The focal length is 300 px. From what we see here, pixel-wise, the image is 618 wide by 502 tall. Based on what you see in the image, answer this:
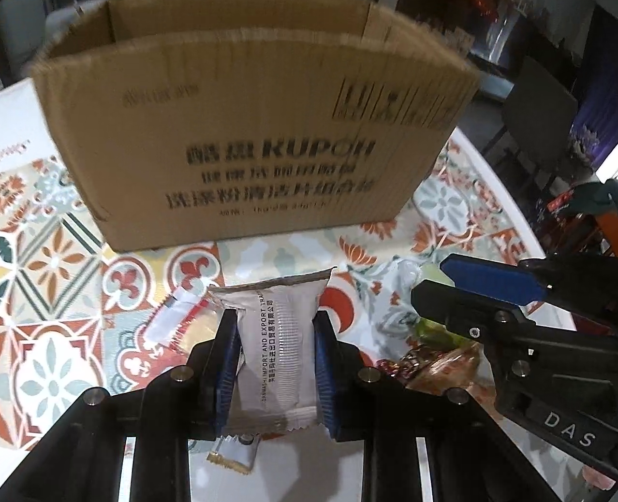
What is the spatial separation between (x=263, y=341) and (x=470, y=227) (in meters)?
0.261

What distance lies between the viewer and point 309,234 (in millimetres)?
231

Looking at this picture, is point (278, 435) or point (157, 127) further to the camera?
point (278, 435)

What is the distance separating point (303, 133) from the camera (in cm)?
13.8

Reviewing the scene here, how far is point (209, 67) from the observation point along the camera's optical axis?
9.3 centimetres

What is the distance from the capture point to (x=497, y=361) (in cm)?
8.0

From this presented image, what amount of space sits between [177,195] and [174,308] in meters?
0.073

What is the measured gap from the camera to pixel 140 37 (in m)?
0.161

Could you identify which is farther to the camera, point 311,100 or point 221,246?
point 221,246

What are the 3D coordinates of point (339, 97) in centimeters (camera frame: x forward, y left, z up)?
(12.3, -1.6, 7.0)

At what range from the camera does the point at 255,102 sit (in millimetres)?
114

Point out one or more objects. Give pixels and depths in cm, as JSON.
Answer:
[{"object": "white wrapped snack packet", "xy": [278, 340], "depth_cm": 11.0}, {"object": "small gold-edged packet", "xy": [232, 452], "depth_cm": 14.1}, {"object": "open cardboard box", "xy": [249, 141], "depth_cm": 13.3}, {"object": "white label", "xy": [177, 321], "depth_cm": 17.1}]

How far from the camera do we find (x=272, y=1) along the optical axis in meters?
0.173

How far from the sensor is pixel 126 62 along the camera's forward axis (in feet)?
0.253

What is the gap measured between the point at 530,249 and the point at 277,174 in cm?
32.1

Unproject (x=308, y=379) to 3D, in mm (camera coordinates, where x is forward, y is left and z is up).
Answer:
(109, -1, -50)

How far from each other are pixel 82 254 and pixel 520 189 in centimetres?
208.9
